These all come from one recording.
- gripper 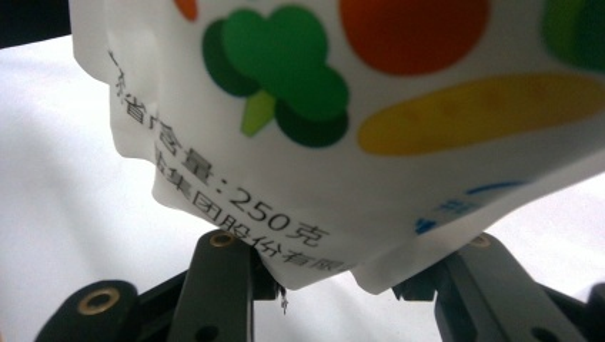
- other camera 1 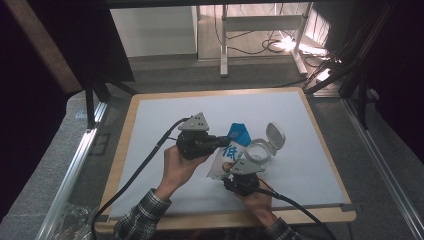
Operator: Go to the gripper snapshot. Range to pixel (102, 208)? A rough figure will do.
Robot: 160 millimetres
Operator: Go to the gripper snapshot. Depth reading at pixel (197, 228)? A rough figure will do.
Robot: 152 millimetres
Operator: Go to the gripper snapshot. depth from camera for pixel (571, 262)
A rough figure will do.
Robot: 144 millimetres
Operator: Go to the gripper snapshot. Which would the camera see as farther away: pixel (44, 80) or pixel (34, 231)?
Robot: pixel (44, 80)
